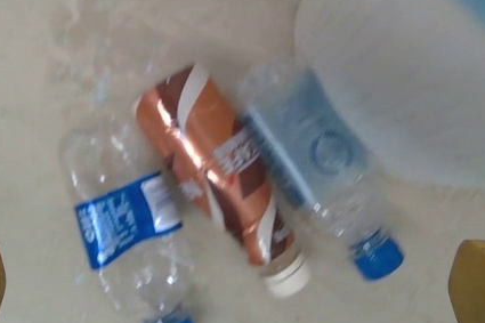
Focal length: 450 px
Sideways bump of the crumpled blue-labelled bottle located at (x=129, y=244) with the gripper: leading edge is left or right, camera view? Left
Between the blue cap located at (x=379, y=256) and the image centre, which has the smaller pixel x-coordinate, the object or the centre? The centre
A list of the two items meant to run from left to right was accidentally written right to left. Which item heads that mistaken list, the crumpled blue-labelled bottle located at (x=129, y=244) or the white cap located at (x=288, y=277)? The white cap
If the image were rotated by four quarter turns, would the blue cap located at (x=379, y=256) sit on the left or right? Right
